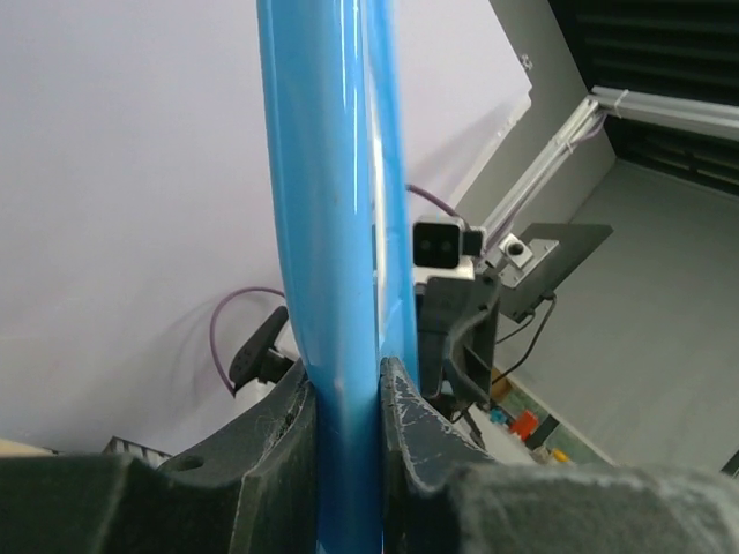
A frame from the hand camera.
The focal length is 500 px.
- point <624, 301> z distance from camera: 3.0 metres
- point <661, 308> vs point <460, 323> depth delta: 2.5 metres
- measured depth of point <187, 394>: 0.8 metres
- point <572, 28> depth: 2.6 metres
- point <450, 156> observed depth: 0.9 metres
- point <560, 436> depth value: 2.9 metres
